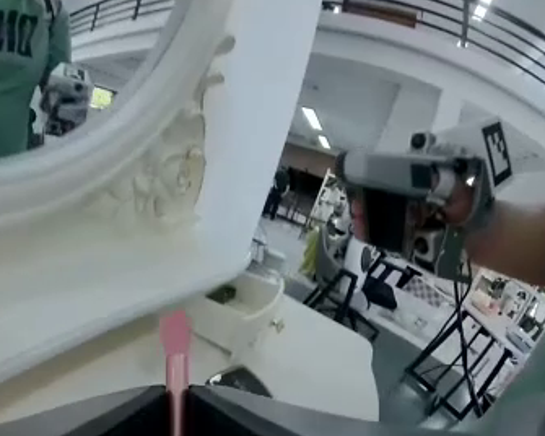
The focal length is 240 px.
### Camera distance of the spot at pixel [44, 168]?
0.158m

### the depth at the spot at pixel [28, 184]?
0.143m

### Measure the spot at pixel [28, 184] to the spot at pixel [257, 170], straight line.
0.657m

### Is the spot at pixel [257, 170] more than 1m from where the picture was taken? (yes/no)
no

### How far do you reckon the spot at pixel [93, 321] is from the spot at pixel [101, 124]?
0.209m

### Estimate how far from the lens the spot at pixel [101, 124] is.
0.220m

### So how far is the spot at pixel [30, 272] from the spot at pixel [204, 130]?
0.321m

